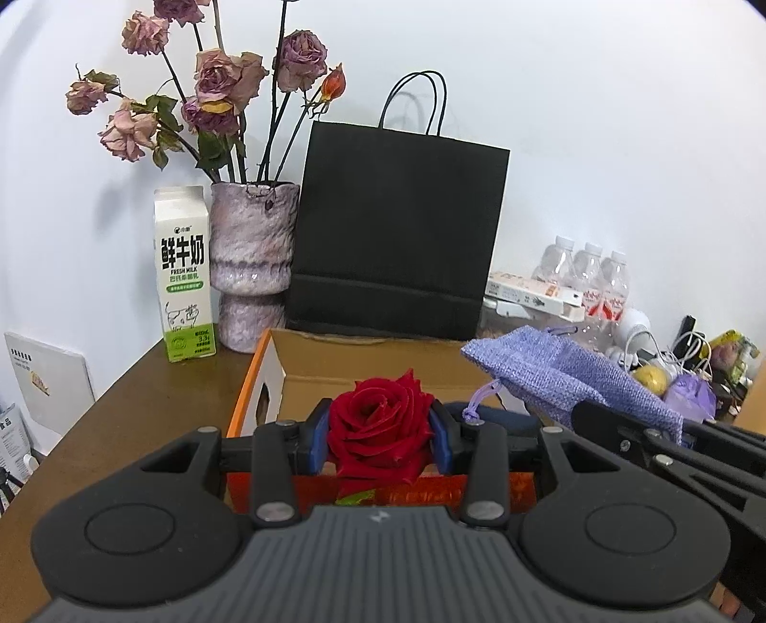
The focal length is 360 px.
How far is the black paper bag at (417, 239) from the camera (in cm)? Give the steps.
Physical size ≈ 25.1 cm
Edges: (296, 222), (493, 251)
Size in pixels = √((493 - 296)² + (251 - 222)²) = 199 px
Depth = focal length × physical size / size in pixels = 360 × 25.1 / 199 = 45.4 cm
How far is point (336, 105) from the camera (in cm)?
47.1
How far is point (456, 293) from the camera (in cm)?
45.7
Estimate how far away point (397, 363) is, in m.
0.457
